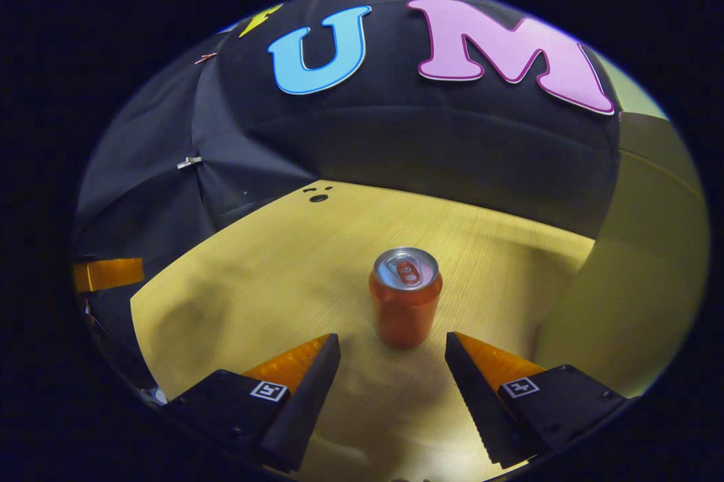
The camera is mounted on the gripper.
Prompt: How far is the orange pop can from me, looking through this camera?
Response: 0.160 meters

Prompt: Is the orange pop can small enough across to fit a 0.08 meters opening? (yes/no)
Response: yes

